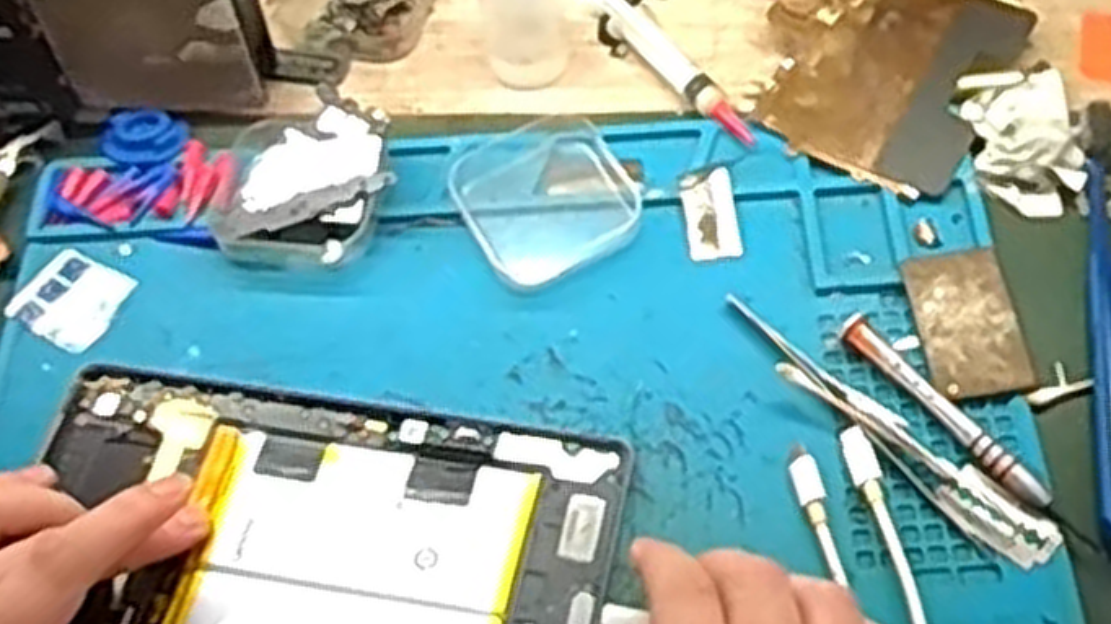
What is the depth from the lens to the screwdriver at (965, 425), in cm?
45.7
